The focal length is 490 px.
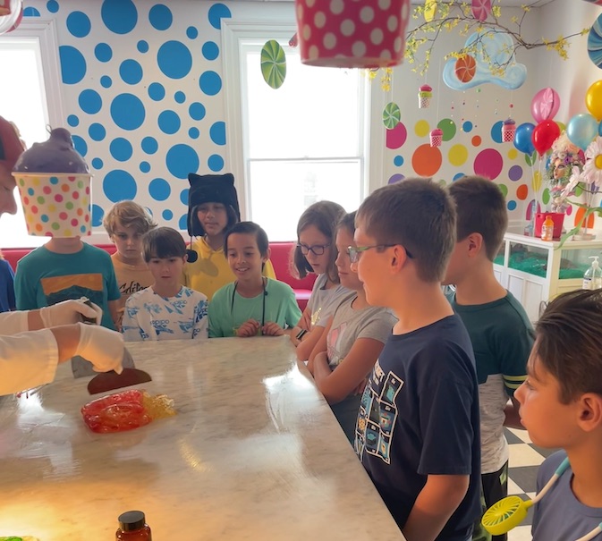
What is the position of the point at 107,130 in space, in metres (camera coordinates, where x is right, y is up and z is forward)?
(-1.77, 1.29, 4.52)

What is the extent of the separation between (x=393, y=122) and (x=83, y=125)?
9.36ft

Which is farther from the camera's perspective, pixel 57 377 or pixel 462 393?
pixel 57 377

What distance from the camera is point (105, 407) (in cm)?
121

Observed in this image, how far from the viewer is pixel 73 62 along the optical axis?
4395 millimetres

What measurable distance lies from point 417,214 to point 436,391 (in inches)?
15.0

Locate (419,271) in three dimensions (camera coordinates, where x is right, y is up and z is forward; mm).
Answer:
(263, -2, 1093)

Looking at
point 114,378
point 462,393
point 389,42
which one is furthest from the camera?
point 114,378

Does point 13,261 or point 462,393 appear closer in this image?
point 462,393

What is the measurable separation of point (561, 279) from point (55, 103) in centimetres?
456

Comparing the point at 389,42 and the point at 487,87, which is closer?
the point at 389,42

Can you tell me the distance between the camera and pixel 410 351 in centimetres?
104

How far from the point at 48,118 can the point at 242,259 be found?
135 inches

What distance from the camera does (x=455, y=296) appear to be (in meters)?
1.48

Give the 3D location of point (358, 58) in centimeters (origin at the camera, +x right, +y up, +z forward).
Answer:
(7, 27, 62)

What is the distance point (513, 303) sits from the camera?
53.7 inches

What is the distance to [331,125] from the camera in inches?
195

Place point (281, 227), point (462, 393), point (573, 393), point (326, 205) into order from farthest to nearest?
point (281, 227) > point (326, 205) > point (462, 393) > point (573, 393)

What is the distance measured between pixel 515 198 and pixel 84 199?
4827 millimetres

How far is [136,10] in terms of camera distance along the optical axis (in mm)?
4371

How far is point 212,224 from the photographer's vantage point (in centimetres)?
250

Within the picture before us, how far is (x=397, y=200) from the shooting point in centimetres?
111

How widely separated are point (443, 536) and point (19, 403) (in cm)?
113
